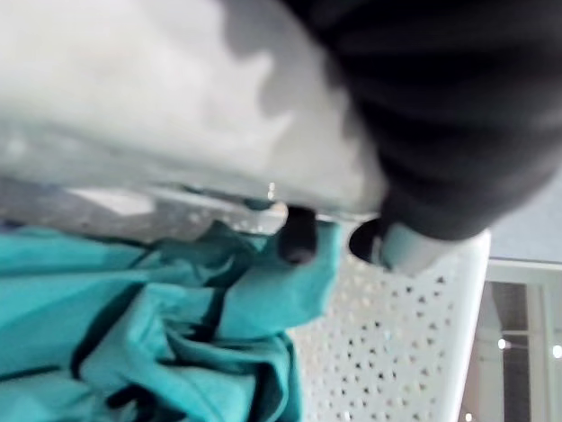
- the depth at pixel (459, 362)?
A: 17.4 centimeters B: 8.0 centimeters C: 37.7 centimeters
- A
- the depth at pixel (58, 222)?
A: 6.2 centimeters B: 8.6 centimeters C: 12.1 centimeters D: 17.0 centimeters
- C
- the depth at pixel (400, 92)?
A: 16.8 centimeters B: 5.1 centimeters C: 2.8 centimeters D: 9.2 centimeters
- B
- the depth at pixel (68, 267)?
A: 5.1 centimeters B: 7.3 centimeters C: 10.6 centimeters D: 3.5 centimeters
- C
